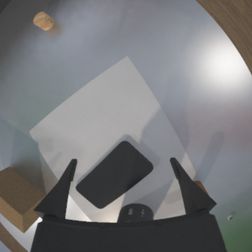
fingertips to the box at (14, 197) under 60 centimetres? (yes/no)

yes

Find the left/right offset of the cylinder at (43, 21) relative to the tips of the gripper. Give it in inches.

5.4 left

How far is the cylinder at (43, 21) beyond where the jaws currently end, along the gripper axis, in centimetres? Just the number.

16.7

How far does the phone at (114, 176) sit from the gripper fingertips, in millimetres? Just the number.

112

